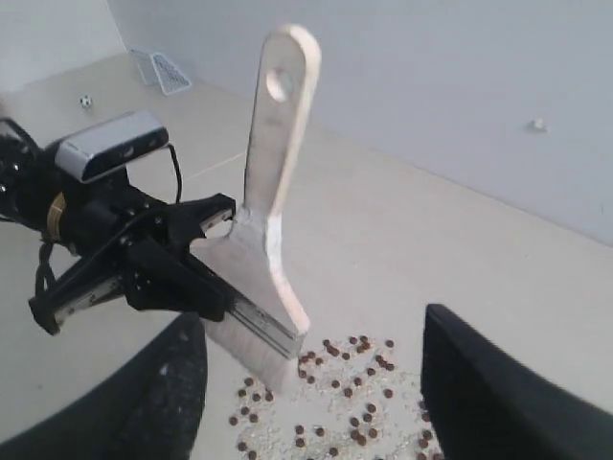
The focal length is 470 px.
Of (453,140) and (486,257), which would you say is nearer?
(486,257)

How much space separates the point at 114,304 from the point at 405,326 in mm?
370

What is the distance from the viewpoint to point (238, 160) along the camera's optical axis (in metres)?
0.884

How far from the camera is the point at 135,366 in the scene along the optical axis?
9.1 centimetres

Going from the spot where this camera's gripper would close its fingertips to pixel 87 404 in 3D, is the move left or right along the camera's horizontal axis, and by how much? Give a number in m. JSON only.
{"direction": "left", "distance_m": 0.037}

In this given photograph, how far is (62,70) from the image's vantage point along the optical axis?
5.389ft

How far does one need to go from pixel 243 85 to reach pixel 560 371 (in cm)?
92.2

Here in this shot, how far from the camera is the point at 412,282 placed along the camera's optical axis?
556 mm

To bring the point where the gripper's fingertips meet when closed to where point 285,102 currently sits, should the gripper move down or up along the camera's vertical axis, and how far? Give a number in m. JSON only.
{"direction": "up", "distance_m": 0.074}

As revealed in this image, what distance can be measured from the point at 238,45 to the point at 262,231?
0.951m

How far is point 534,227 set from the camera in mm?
595

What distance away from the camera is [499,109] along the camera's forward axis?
585 mm

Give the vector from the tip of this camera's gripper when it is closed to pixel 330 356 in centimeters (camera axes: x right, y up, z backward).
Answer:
(2.6, -11.7, -37.2)

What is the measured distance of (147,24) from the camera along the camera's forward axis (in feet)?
4.919

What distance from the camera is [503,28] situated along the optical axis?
532 mm

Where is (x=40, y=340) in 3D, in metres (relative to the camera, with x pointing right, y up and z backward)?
(-0.324, -0.159, -0.586)

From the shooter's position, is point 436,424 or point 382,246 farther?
point 382,246

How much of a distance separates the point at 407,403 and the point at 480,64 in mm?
401

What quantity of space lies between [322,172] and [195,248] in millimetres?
546

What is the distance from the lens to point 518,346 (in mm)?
462

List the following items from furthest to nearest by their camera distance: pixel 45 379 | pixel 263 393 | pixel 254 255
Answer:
pixel 45 379 > pixel 263 393 > pixel 254 255

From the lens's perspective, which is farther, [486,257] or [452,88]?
[452,88]

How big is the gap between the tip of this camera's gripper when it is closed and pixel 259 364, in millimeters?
150

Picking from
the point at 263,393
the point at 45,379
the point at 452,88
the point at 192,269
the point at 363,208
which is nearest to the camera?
the point at 192,269

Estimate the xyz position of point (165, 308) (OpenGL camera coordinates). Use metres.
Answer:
(-0.083, -0.058, -0.282)

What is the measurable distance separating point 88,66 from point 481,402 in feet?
6.003

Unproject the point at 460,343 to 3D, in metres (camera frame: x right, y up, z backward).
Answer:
(0.031, -0.027, -0.095)
